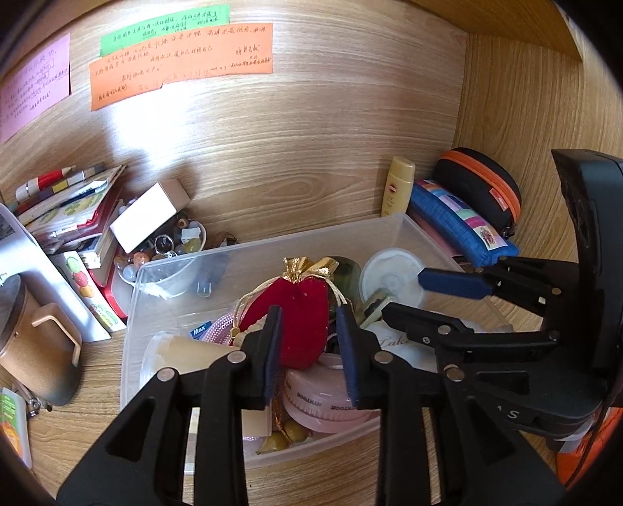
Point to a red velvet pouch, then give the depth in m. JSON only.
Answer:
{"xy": [299, 315], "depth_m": 0.158}

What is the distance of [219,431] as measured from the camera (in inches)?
1.89

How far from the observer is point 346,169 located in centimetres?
31.8

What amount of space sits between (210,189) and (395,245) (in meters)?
0.222

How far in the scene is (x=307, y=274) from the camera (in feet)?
0.584

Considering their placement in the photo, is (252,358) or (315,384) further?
(315,384)

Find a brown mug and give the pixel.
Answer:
(34, 345)

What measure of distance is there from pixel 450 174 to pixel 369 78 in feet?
0.599

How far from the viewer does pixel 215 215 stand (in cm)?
28.4

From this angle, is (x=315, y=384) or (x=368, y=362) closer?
(x=368, y=362)

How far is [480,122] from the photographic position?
275mm

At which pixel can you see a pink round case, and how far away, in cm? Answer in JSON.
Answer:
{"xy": [327, 400], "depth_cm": 11.3}

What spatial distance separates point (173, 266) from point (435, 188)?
1.133 feet

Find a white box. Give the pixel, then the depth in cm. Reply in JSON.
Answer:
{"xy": [148, 214], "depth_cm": 18.2}

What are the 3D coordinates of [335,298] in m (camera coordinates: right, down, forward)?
(0.017, 0.033, 0.168)

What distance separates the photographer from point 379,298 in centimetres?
19.7

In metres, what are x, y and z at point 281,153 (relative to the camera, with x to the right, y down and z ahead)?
(-0.036, -0.120, 0.271)

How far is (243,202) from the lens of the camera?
290 mm

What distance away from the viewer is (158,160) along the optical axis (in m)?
0.216

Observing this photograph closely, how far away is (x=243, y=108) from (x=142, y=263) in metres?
0.192

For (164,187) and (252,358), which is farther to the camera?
(164,187)

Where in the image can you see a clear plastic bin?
[311, 237]
